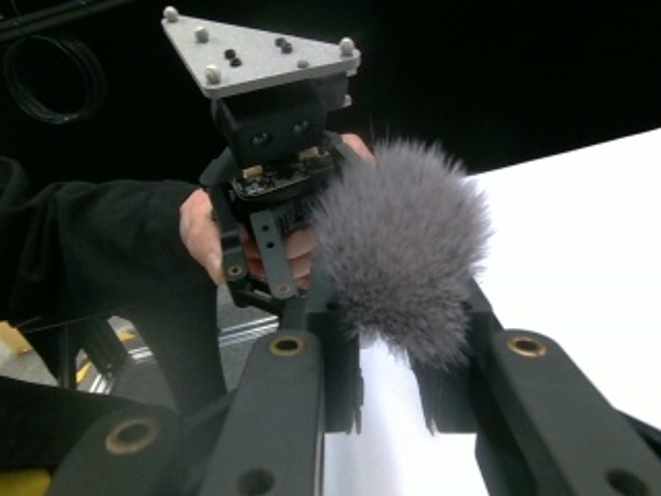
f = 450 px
Tell me the depth offset from pixel (606, 257) to pixel (560, 209). No need to be exact. Reply in plain English.
3 inches, approximately.
Depth estimate for pixel (114, 362), please. No need to be exact. Reply in plain English.
59 inches, roughly.
Nearer to camera: pixel (552, 463), or pixel (453, 381)? Reply in plain English.
Pixel (552, 463) is nearer.
Is pixel (428, 44) more than 70 inches from where the picture was taken?
no
What's the range from the camera to pixel (19, 220)? No need to be exact. Reply in plain English.
About 15 inches.
So how far is pixel (114, 362) from pixel (19, 220)? No need to be exact. Reply in plain English.
My estimate is 50 inches.
